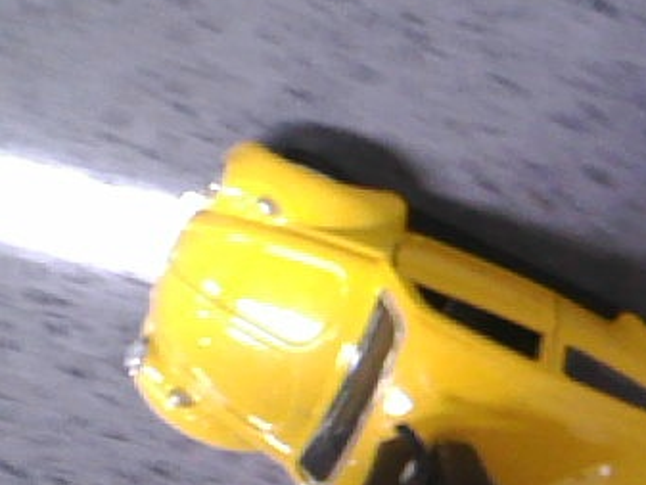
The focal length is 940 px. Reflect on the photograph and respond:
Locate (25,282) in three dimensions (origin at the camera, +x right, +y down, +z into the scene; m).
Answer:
(-0.049, 0.007, 0.165)

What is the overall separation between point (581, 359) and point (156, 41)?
3.29 inches

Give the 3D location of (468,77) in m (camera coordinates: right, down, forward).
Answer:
(0.023, -0.026, 0.147)

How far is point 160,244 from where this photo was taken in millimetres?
159

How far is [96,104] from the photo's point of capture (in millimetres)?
157

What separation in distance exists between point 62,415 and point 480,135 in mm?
86

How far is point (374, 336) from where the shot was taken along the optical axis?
0.118 meters

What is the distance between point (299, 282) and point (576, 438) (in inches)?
1.58

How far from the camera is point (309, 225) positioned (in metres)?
0.124

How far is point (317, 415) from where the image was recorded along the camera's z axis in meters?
0.121

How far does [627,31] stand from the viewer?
0.141m

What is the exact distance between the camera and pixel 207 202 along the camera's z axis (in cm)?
13.1

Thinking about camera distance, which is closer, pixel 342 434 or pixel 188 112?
pixel 342 434

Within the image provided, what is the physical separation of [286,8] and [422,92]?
0.082 ft

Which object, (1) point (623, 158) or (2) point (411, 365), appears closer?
(2) point (411, 365)

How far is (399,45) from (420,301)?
49mm

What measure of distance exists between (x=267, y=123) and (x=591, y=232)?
55mm

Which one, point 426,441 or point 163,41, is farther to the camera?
point 163,41

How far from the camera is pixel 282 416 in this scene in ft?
0.404

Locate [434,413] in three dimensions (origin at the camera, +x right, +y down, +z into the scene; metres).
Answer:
(0.014, 0.021, 0.114)

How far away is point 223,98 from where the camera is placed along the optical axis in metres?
0.154
